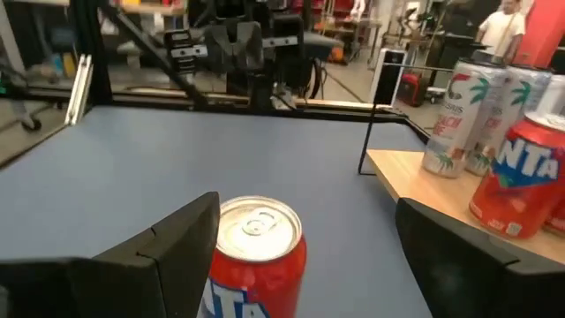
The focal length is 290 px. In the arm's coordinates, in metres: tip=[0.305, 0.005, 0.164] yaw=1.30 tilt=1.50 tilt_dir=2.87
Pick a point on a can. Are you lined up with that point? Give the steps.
Can: pixel (256, 256)
Going straight down, the gripper lands: below the picture
Gap right in the picture ≈ -0.022 m
Gap up in the picture ≈ 0.022 m
Picture right, in the arm's axes = (cos(yaw), sin(yaw)) = (cos(1.30), sin(1.30)) = (0.267, 0.964)
Picture up, in the arm's axes = (-sin(yaw), cos(yaw)) = (-0.964, 0.267)
Move = gap right * picture right + gap up * picture up = -0.022 * (0.267, 0.964) + 0.022 * (-0.964, 0.267) = (-0.027, -0.015) m
Target = tip + move = (0.305, 0.005) + (-0.027, -0.015) = (0.278, -0.010) m
Length of the move = sqrt((-0.027)^2 + (-0.015)^2) = 0.031 m
Lined up (within 0.02 m)? 0.031 >= 0.02, so no
